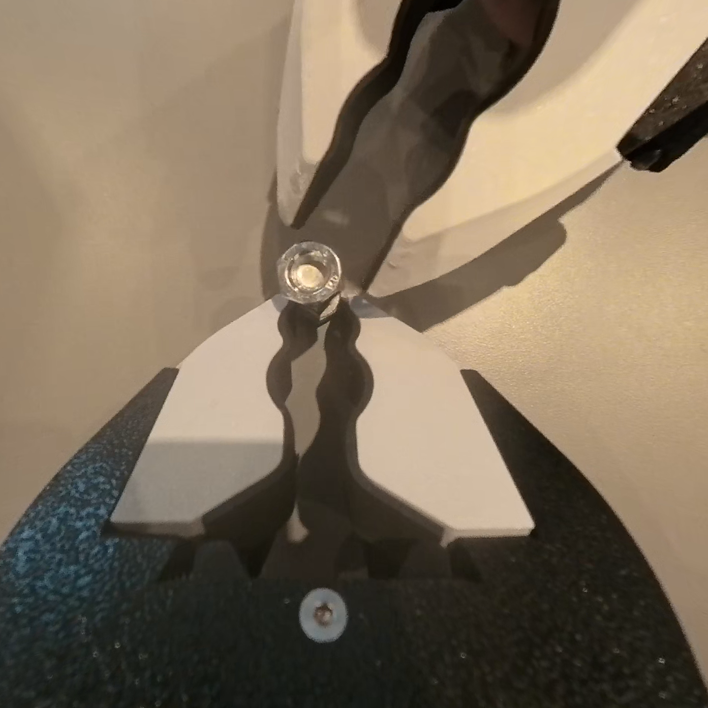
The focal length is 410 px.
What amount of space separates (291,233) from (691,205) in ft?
0.463

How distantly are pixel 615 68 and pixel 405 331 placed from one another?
6.6 centimetres

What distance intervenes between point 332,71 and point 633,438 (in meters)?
0.143

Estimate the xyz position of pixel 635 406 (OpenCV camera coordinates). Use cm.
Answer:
(9.0, 1.5, 14.6)

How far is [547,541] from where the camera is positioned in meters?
0.067

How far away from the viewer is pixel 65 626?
51mm

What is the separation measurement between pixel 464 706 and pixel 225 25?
0.214m

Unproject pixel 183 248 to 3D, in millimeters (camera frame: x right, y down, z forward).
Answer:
(-67, -42, 148)

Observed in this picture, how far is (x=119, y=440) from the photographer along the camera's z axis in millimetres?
74

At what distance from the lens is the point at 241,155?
151mm

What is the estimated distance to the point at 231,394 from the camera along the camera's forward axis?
0.284ft

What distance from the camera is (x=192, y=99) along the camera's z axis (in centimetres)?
15.2

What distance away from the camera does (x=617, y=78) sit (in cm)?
7.3

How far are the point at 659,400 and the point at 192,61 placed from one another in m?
0.213

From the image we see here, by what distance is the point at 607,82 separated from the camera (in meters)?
0.073

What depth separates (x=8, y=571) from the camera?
2.16 inches

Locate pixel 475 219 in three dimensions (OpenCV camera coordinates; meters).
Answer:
(0.024, -0.029, 0.085)
